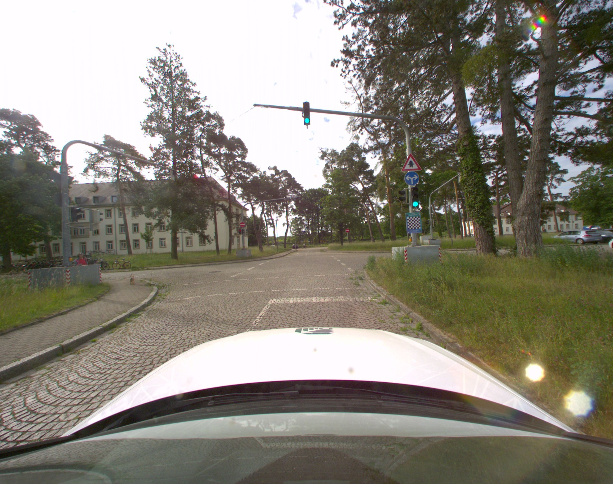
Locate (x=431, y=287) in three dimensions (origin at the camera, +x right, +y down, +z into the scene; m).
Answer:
(2.64, 1.01, 5.01)

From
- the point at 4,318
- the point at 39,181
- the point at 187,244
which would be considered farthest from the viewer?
the point at 187,244

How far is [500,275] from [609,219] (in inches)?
4103

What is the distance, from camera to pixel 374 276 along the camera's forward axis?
27.1 ft

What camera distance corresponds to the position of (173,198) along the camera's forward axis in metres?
23.5

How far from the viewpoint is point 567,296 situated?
158 inches

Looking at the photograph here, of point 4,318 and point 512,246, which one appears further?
point 512,246

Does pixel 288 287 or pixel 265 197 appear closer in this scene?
pixel 288 287

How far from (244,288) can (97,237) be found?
6151 cm

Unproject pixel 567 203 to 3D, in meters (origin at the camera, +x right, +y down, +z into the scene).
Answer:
(71.85, -10.36, 64.16)

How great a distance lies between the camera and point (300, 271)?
12097mm

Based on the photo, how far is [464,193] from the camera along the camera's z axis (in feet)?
33.3

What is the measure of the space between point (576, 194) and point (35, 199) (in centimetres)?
12227

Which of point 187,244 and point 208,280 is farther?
point 187,244

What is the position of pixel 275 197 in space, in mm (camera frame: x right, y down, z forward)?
(-4823, -5865, 31694)

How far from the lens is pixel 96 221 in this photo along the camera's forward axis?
10557 millimetres

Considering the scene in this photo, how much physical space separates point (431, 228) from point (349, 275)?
2102 centimetres

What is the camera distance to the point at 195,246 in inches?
1972

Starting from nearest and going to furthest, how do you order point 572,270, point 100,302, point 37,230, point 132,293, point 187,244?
point 572,270, point 100,302, point 132,293, point 37,230, point 187,244

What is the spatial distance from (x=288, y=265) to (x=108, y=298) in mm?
9282

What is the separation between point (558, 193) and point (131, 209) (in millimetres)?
110686

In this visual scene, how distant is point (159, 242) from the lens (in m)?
50.3

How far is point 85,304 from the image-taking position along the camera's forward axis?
6.79 metres
